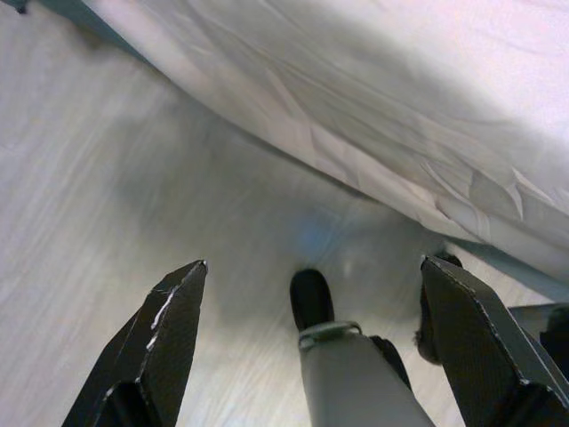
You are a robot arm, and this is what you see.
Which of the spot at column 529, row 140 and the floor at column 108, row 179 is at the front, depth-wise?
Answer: The spot at column 529, row 140
